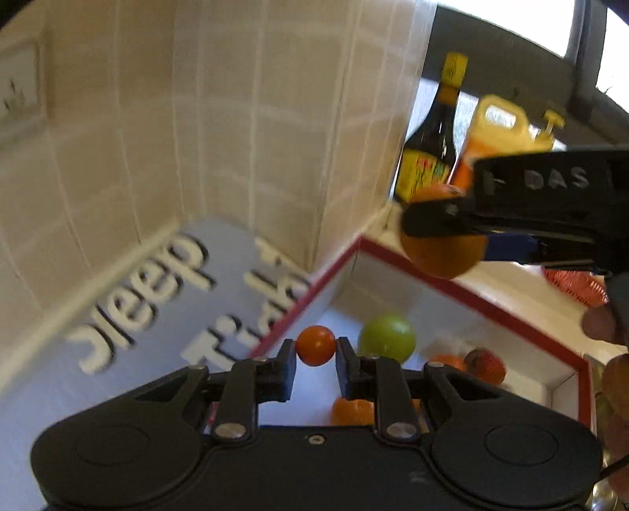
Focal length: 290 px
Depth reading at the small orange-red fruit @ (315, 345) in meters? A rough figure will do.
Answer:
0.14
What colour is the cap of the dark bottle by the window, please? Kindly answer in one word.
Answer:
Yellow
Where along the depth axis is the red-orange fruit @ (485, 365), counting from the camera in meters? A rough figure will do.
Answer:
0.22
What is the depth value of the tiled wall @ (235, 117) in meters? A rough figure will do.
Answer:
0.23
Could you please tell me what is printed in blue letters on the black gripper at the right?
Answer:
The letters are white, reading "DAS".
What's the depth of pixel (294, 30) in this frame in meters? A rough figure will do.
Answer:
0.16
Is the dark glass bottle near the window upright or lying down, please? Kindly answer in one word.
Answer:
Upright
